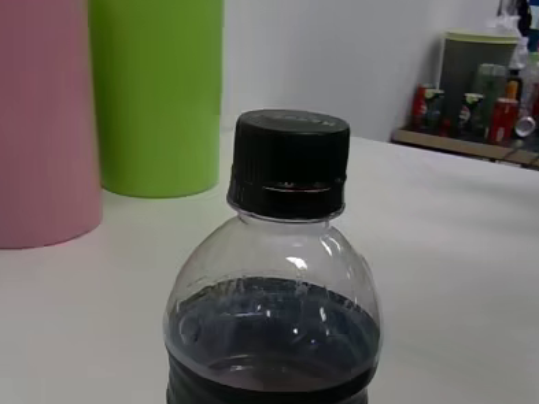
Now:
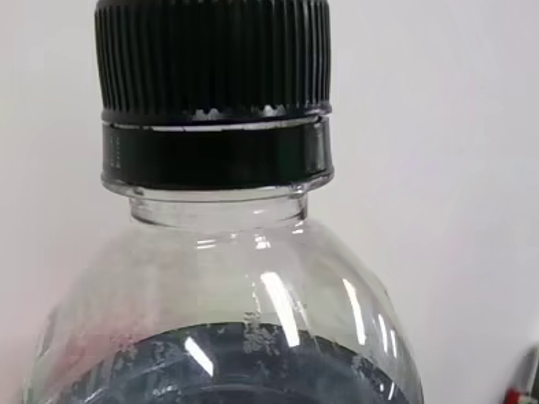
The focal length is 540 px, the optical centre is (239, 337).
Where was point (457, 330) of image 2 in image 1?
[351, 4]
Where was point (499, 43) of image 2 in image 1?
out of view
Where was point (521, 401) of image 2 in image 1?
[428, 93]
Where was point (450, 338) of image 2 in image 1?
[345, 14]
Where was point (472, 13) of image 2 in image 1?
out of view
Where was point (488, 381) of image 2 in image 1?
[394, 72]
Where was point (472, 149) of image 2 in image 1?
out of view
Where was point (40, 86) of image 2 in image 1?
out of view
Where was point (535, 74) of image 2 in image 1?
out of view
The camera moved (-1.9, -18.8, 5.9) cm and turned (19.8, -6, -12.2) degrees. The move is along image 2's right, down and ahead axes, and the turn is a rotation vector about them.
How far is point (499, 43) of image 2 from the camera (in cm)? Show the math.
In image 1: out of view, so can't triangulate
Depth ≈ 84.4 cm
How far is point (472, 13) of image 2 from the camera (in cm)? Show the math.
In image 1: out of view, so can't triangulate
Depth ≈ 76.4 cm
